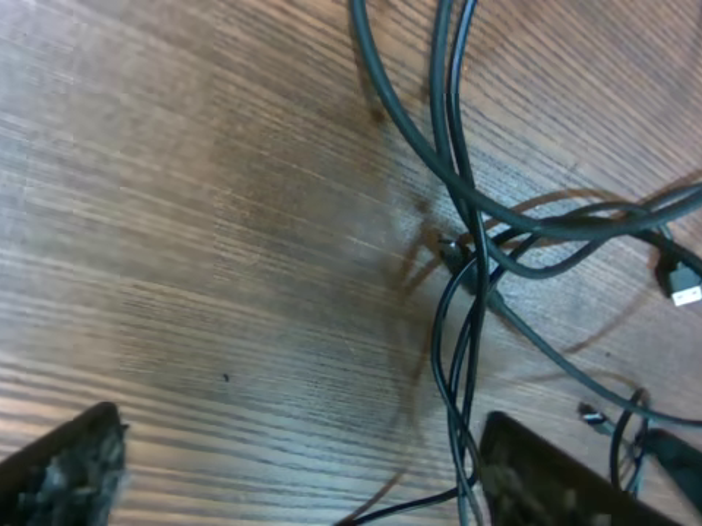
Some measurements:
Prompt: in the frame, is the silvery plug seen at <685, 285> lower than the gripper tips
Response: no

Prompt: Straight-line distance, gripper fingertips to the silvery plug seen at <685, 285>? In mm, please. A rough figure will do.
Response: 225 mm

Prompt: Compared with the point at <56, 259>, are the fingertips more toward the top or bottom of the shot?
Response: bottom

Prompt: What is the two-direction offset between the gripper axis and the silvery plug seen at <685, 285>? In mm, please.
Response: right: 182 mm; down: 36 mm

